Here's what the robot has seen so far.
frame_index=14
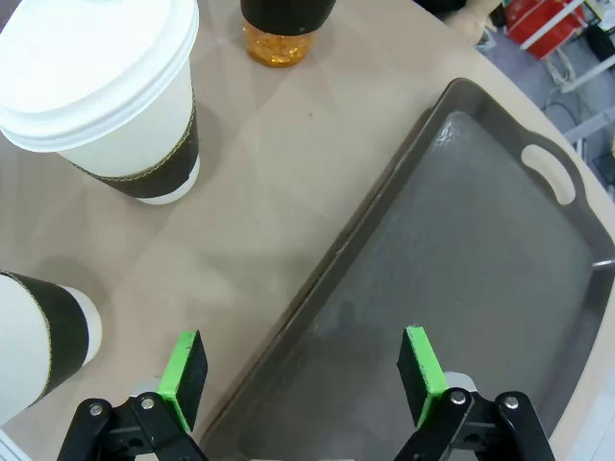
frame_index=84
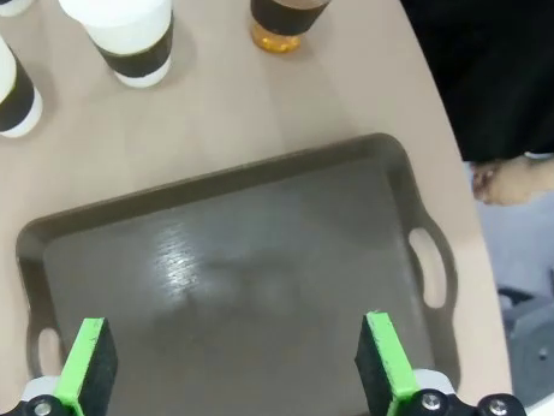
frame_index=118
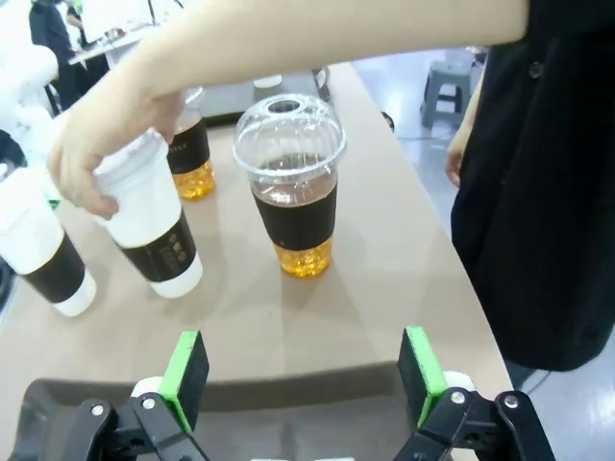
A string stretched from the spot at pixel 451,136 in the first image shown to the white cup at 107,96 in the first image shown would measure 28.2 centimeters.
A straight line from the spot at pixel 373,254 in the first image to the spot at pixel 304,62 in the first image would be 17.4 centimeters long.
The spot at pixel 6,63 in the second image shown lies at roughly 28.8 centimeters from the camera.
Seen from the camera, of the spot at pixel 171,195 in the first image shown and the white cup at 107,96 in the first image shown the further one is the spot at pixel 171,195 in the first image shown.
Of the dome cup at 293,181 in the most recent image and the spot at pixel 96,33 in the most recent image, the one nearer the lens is the dome cup at 293,181 in the most recent image.
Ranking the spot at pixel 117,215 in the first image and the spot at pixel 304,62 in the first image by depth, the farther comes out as the spot at pixel 304,62 in the first image.
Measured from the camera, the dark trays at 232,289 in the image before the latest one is 40.3 centimeters away.
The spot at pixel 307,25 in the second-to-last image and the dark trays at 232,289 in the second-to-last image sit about 25.7 centimeters from each other.
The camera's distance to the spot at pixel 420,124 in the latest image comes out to 225.6 centimeters.
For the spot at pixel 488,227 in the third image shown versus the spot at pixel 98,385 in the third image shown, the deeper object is the spot at pixel 488,227 in the third image shown.
